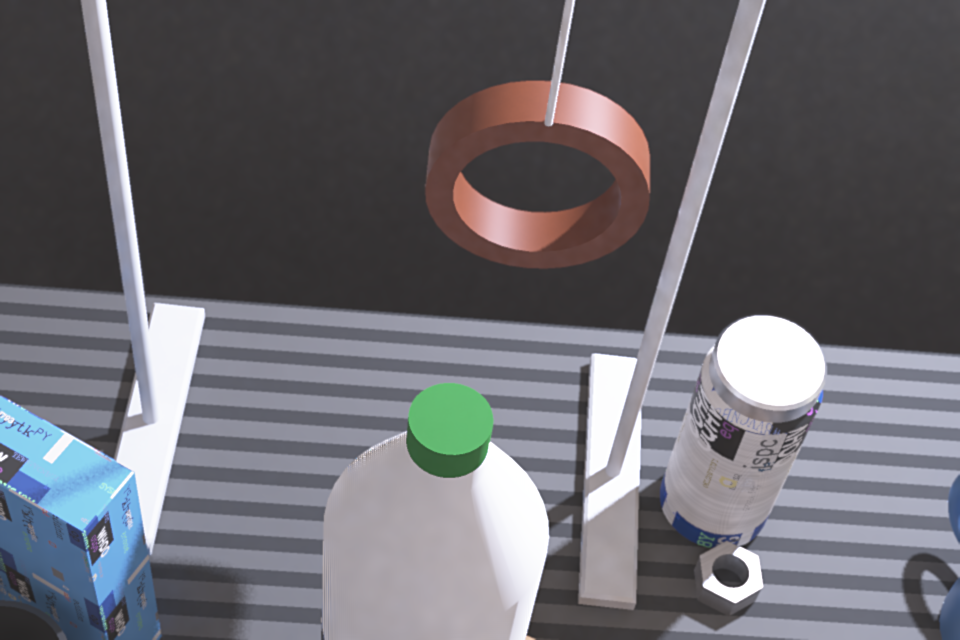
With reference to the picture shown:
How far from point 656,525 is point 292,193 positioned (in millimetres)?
469

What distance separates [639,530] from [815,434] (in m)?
0.129

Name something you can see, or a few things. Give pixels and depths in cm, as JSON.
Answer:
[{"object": "nut", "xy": [734, 563], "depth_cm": 89.3}, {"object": "bottle", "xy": [433, 532], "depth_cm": 59.2}]

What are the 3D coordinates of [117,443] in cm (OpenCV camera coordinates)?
(-20.3, 6.9, 91.4)

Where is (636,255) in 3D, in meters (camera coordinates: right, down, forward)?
(0.125, -0.052, 1.303)

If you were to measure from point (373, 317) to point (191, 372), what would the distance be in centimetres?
11.4

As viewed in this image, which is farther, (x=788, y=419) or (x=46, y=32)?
(x=46, y=32)

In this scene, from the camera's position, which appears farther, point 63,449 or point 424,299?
point 424,299

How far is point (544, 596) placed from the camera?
88.1cm

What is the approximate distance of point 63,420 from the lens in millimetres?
920

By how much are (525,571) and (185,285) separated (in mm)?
787

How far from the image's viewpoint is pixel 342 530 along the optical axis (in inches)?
24.35

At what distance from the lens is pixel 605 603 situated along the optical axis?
0.875 m

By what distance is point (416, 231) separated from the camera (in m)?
1.286

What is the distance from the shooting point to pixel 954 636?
34.30 inches

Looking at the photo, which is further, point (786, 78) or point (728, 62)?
point (786, 78)

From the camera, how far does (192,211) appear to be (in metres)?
1.274

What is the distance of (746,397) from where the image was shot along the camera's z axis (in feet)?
2.604
